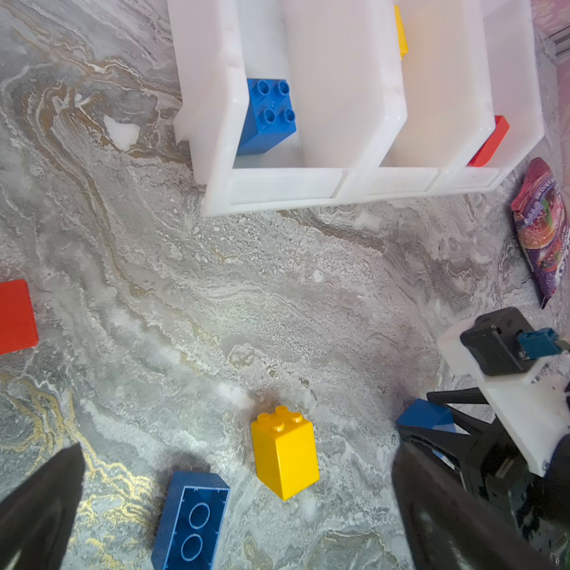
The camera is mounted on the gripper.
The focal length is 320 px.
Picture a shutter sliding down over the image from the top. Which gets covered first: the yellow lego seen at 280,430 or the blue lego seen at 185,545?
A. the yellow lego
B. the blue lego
A
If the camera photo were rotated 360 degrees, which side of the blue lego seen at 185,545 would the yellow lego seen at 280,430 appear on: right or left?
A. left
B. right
B
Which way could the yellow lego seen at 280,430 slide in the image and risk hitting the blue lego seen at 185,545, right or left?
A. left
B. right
A
